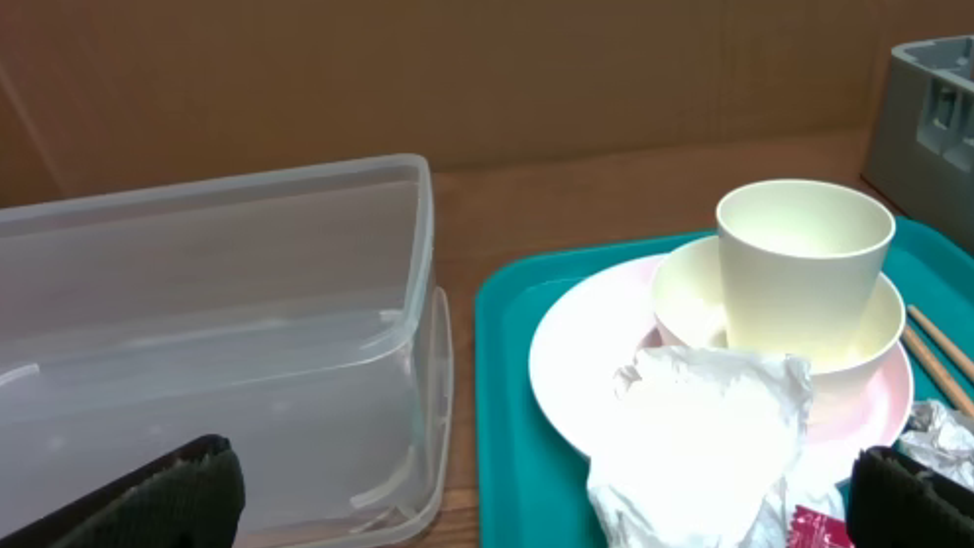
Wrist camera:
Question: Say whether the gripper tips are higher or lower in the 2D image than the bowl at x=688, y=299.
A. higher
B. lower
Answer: B. lower

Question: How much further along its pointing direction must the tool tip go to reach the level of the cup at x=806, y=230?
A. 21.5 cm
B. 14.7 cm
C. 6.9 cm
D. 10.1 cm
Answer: A. 21.5 cm

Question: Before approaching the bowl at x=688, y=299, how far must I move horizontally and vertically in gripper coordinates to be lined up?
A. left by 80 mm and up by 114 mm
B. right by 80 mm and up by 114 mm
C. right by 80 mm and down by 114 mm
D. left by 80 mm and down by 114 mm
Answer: C. right by 80 mm and down by 114 mm

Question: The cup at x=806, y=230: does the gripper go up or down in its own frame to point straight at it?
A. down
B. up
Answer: A. down

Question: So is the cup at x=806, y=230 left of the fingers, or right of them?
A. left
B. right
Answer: B. right

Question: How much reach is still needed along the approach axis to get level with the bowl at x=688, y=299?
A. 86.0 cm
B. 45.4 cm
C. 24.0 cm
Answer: C. 24.0 cm

